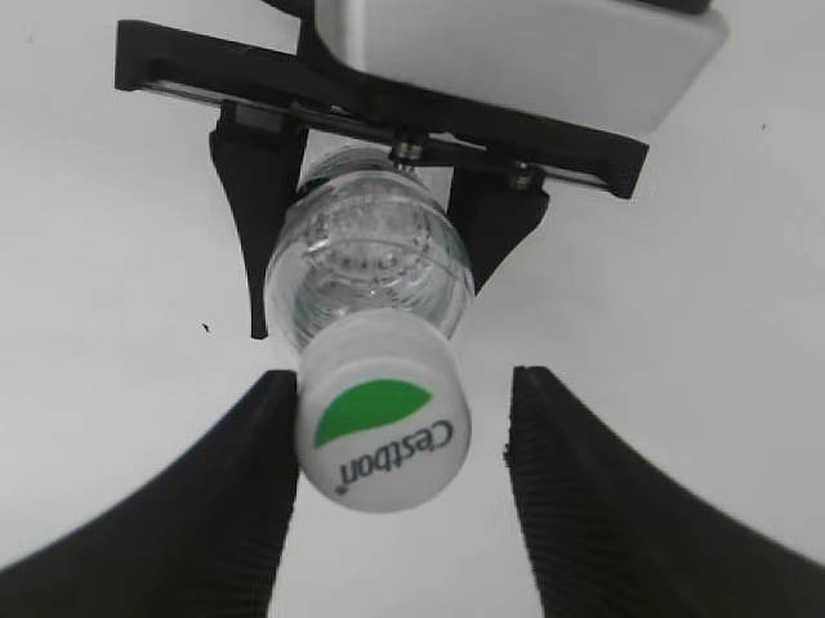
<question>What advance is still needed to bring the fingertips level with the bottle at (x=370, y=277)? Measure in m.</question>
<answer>0.04</answer>
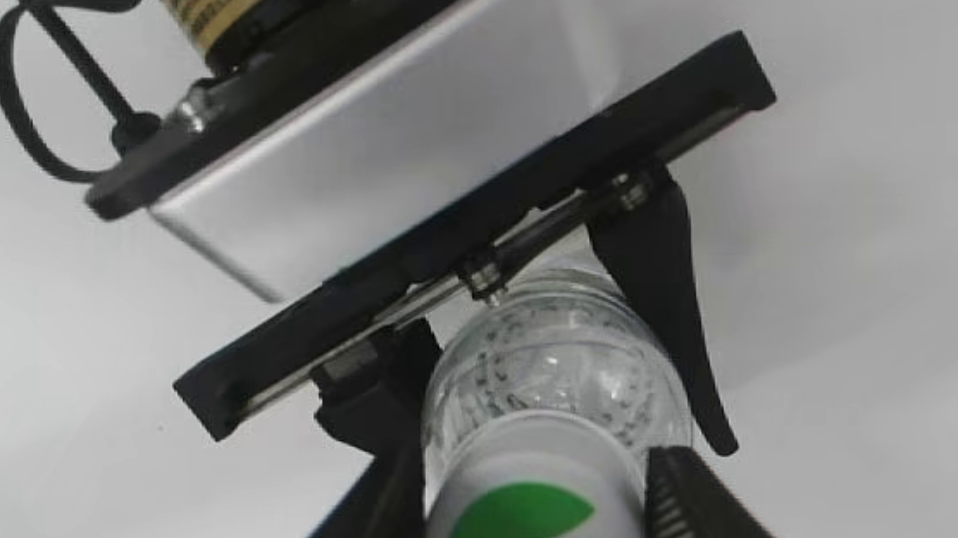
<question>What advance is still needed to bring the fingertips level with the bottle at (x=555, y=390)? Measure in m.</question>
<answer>0.04</answer>
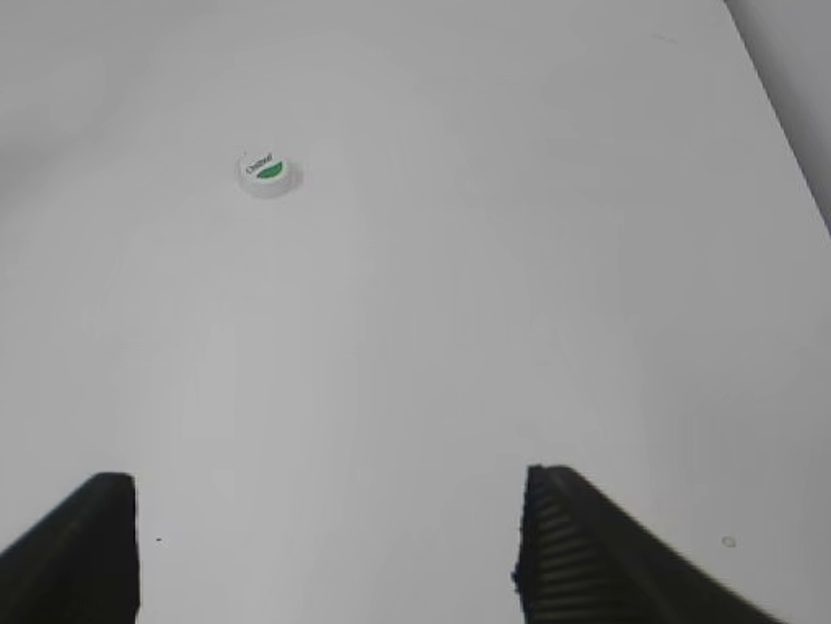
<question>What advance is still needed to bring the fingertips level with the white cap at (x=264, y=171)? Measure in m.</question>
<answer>0.40</answer>
